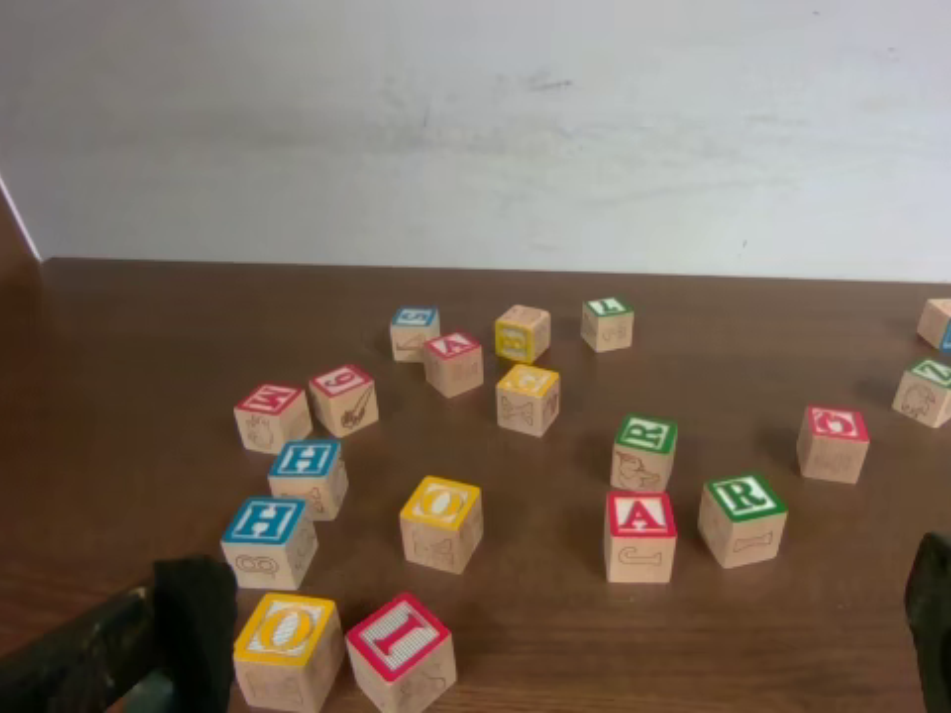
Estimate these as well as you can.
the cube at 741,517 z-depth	30.0 centimetres
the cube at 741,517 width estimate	4.2 centimetres
